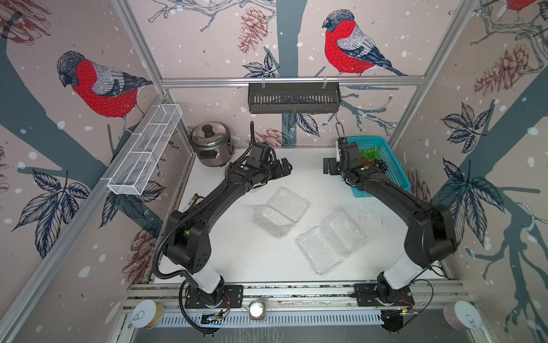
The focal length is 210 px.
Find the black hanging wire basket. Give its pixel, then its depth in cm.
(270, 97), 108.6 cm
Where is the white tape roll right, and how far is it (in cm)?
(460, 315), 66.6 cm
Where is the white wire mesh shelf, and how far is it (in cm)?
(132, 177), 71.0 cm
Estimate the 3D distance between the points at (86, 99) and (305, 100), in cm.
85.3
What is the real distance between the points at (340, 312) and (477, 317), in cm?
42.0
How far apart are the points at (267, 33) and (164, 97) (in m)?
0.55
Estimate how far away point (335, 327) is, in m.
0.70
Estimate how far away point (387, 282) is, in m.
0.65
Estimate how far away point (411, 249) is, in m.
0.49
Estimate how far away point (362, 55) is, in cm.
89.0
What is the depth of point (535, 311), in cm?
54.5
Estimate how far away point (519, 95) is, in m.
0.55
